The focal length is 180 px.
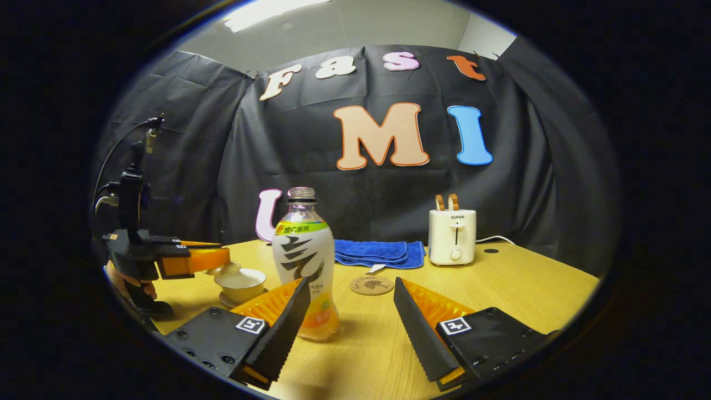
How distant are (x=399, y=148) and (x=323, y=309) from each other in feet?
2.085

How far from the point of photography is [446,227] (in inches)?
15.36

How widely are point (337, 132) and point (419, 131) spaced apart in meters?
0.343

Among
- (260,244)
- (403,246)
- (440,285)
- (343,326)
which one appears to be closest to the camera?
(343,326)

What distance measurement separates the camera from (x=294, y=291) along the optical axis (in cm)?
11.3

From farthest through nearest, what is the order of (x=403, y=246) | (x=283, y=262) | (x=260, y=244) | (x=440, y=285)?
(x=260, y=244) > (x=403, y=246) > (x=440, y=285) > (x=283, y=262)

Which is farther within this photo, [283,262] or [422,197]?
[422,197]

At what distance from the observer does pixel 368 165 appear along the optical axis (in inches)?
26.52

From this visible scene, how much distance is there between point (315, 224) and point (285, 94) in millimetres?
1055

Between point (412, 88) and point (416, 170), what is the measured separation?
44.8cm

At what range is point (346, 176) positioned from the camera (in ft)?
2.301

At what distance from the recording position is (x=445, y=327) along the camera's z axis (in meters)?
0.060

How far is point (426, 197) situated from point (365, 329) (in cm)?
54.9

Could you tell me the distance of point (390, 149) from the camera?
642mm

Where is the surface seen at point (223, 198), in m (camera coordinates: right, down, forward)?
(-0.696, -0.038, 0.736)

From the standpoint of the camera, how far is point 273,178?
786 mm

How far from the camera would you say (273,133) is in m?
0.796

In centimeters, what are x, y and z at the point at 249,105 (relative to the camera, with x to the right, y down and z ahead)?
(-67.7, -70.8, 80.4)

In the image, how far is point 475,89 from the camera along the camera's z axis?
1.681 ft

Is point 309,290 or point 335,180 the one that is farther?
point 335,180

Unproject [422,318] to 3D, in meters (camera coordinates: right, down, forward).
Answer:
(0.039, 0.075, 0.077)

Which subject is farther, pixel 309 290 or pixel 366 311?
pixel 366 311

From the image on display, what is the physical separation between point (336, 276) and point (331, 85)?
0.953m
